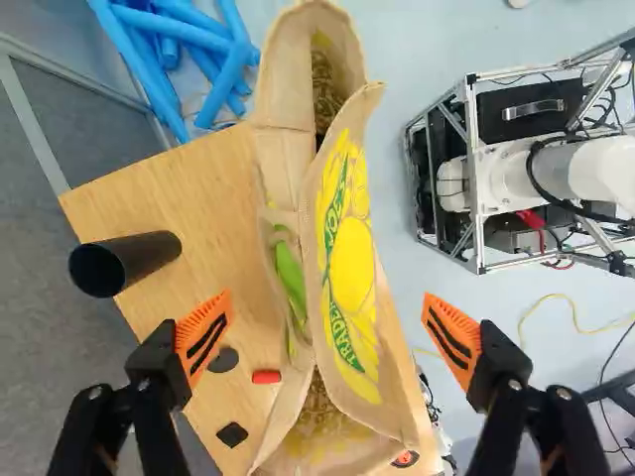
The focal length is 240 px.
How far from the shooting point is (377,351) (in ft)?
1.319

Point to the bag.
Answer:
(352, 267)

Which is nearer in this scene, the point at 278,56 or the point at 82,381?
the point at 278,56

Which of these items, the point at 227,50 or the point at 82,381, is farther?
the point at 227,50

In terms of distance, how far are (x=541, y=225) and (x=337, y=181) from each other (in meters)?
0.798

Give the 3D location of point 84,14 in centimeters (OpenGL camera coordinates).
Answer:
(-87.9, 85.0, -79.4)

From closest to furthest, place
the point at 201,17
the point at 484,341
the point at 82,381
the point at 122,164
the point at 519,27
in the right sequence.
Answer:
the point at 484,341
the point at 82,381
the point at 122,164
the point at 201,17
the point at 519,27

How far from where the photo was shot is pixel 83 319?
0.495 meters

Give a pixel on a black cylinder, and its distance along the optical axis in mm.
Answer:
[125, 261], 353 mm

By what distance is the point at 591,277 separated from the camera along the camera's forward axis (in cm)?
135.9

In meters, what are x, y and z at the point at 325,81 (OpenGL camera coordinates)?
(-0.001, 0.189, -0.268)

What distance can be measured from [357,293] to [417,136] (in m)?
0.921

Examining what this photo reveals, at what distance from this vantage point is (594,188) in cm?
42.5

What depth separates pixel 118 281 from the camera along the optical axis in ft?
1.329

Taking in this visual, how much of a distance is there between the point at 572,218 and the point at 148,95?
1.594m

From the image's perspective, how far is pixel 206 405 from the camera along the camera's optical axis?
24.25 inches

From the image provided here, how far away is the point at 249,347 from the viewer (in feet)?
1.893

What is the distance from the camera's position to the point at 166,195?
487mm

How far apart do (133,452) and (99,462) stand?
64.1 centimetres
